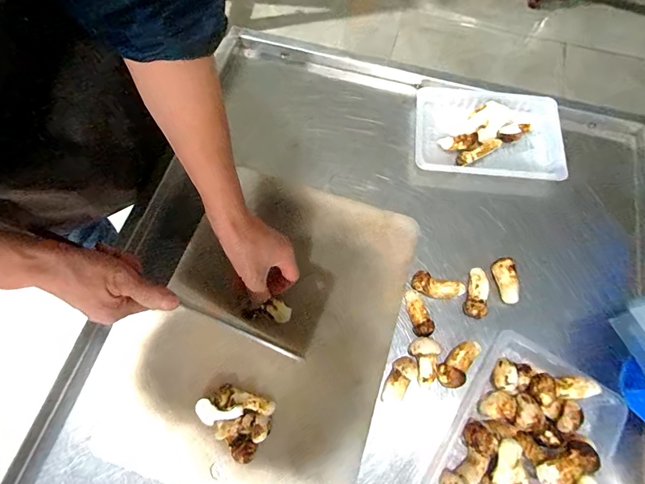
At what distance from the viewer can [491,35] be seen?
1371 mm

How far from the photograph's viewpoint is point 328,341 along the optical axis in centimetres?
43.2

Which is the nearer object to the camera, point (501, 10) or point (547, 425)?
point (547, 425)

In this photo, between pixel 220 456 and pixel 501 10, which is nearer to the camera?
pixel 220 456

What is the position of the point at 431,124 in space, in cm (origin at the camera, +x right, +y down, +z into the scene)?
(16.8, -18.0, 54.9)

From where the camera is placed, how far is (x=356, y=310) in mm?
452

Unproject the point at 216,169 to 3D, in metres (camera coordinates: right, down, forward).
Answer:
(-0.102, -0.070, 0.343)

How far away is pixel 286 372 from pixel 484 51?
1473mm

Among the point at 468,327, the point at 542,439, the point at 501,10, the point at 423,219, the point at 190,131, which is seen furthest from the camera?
the point at 501,10

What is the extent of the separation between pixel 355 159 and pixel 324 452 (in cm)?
39.2

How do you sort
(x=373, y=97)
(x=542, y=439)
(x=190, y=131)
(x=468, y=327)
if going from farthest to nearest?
(x=373, y=97), (x=468, y=327), (x=542, y=439), (x=190, y=131)

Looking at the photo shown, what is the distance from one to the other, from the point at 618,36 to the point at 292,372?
174.1cm

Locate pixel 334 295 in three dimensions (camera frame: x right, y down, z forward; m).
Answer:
(0.016, 0.069, 0.458)

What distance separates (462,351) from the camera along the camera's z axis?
41.7 centimetres

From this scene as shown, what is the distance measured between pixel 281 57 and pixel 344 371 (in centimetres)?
50.6

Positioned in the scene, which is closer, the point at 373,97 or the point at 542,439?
the point at 542,439

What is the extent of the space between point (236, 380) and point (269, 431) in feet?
0.220

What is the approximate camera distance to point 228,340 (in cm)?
43.7

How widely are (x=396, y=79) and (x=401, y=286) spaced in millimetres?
346

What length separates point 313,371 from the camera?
0.415 m

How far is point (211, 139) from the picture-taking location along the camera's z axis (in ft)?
1.097

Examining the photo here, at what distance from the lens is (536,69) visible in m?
1.332

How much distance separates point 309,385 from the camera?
409 mm
